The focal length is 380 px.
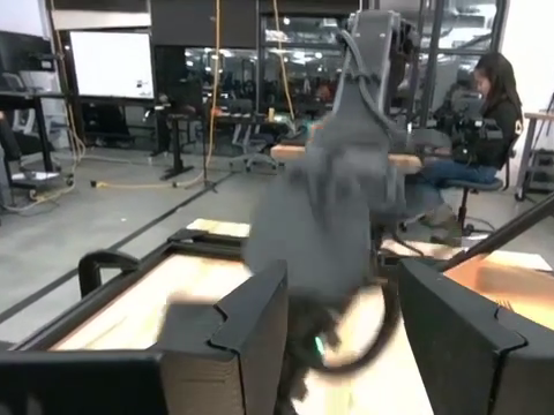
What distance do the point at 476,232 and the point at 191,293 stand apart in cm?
254.8

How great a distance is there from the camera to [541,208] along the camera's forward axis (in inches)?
21.42

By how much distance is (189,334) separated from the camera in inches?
2.54

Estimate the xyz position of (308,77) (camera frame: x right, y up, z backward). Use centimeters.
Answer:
(38.7, 155.3, -446.5)

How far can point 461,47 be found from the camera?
391.6cm

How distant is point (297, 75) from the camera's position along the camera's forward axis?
4.486 meters

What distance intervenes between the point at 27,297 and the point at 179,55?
3.279m

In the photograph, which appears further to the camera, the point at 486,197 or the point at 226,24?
the point at 226,24

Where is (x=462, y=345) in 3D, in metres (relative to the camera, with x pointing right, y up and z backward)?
(0.034, -0.026, -0.066)

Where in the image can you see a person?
[487, 110]

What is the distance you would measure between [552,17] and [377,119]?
4.797 m

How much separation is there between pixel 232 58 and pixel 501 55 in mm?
3089

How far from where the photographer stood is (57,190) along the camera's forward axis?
3.907m

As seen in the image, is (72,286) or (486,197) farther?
(486,197)

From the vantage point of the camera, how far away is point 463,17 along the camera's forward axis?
3.822 m

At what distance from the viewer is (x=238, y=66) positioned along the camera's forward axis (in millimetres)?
4484

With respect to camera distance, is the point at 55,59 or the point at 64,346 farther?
the point at 55,59

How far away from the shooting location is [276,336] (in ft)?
0.281
